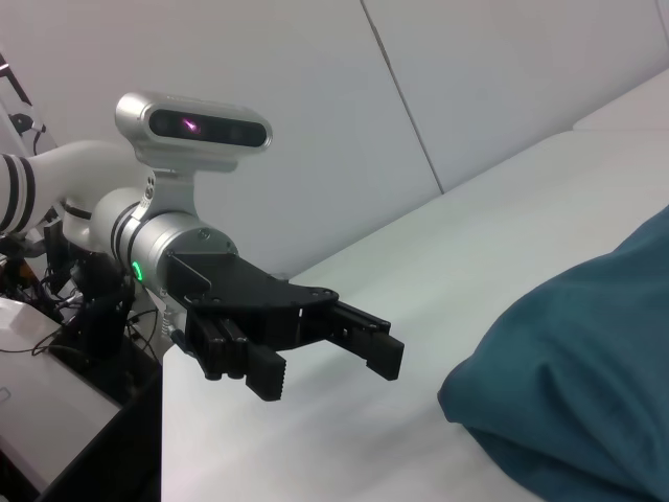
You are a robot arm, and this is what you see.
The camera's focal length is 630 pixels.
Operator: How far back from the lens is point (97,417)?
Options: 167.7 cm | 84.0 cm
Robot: 167.7 cm
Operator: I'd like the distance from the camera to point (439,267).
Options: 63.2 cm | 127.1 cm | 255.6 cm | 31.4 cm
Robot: 63.2 cm
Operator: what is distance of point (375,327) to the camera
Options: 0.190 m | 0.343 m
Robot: 0.343 m
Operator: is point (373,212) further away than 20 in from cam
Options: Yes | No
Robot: Yes
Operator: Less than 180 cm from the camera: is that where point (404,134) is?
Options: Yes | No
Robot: Yes
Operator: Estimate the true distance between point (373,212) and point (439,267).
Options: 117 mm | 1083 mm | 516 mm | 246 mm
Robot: 246 mm
